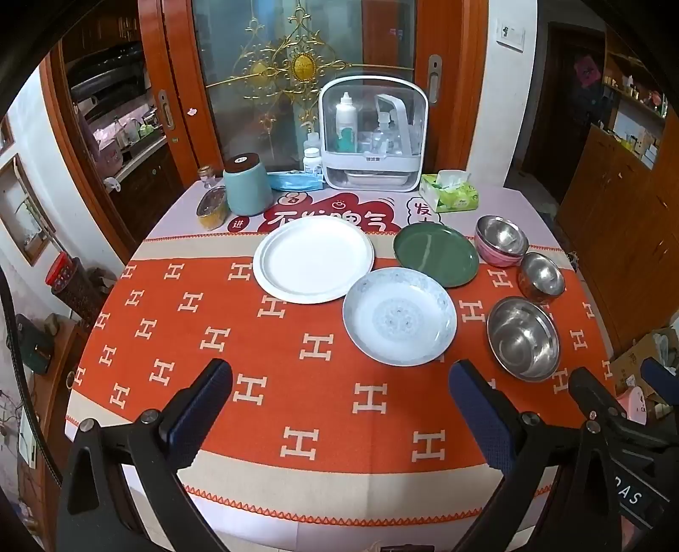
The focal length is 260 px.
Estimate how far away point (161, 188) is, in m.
1.377
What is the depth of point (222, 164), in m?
0.752
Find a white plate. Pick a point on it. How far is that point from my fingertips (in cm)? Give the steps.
Where the fingertips would meet: pixel (337, 356), depth ≈ 13.1 cm
White plate: pixel (310, 261), depth ≈ 50.0 cm
Forward = object depth − fingertip depth = 50.0 − 13.1 = 36.9 cm
Right of the fingertips ≈ -5.4 cm
Down from the fingertips ≈ -8.5 cm
Total distance = √(forward² + right² + down²) = √(36.9² + (-5.4)² + (-8.5)²) = 38.2 cm
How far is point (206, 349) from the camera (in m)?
0.390
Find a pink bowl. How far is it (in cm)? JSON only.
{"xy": [491, 255], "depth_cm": 44.7}
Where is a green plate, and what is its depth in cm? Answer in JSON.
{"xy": [435, 250], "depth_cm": 50.3}
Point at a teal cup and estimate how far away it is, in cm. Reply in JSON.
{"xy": [246, 179], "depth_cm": 53.3}
